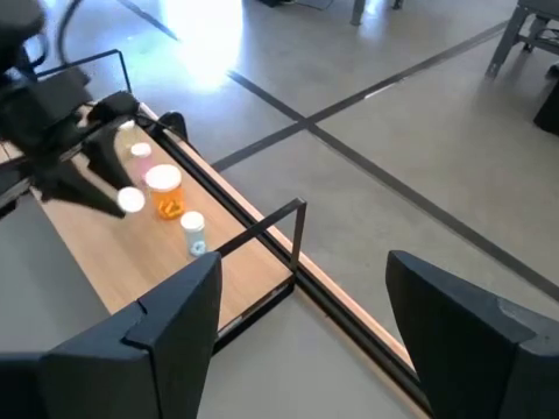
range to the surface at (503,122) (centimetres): 224
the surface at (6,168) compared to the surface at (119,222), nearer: surface at (6,168)
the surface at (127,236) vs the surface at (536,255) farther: surface at (536,255)
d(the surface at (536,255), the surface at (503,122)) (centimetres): 99
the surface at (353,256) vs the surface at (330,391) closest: surface at (330,391)
